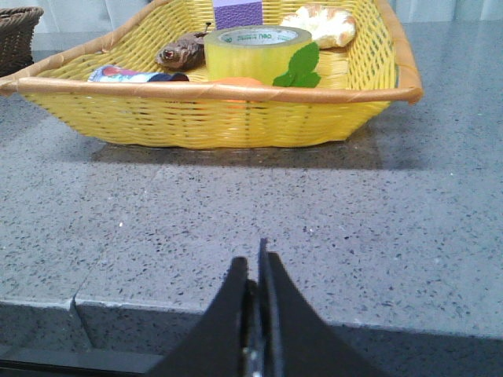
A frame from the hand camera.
Is the white pastry rightward of where the gripper currently is?
Answer: yes
Is the brown toy rightward of where the gripper currently is?
Answer: no
Is the small packet rightward of where the gripper currently is?
Answer: no
Is the yellow basket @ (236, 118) rightward of where the gripper currently is?
Answer: no
wrist view, fingers at the small packet, up or down?
Answer: up
